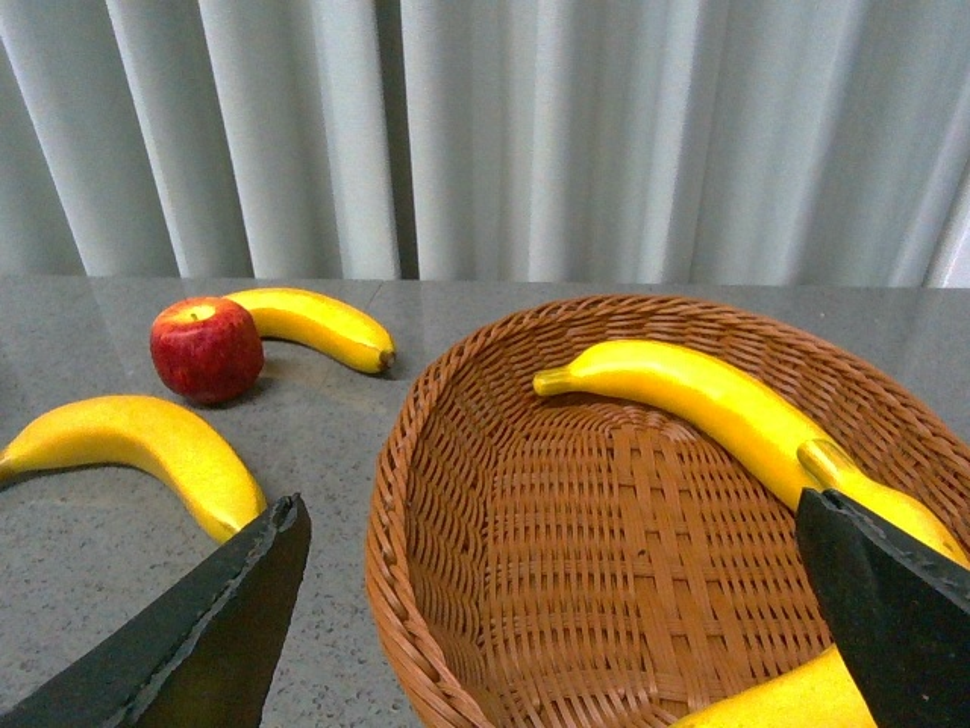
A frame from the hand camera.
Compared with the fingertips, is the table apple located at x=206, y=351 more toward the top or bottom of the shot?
The table apple located at x=206, y=351 is closer to the top edge than the fingertips.
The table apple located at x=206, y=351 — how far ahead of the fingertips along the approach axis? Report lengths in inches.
Something like 10.3 in.
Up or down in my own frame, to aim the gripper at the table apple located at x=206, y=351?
It's down.
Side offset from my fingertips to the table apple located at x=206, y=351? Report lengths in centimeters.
My estimate is 18.7 cm to the left.
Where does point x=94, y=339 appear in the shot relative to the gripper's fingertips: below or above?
Point x=94, y=339 appears above the gripper's fingertips in the shot.
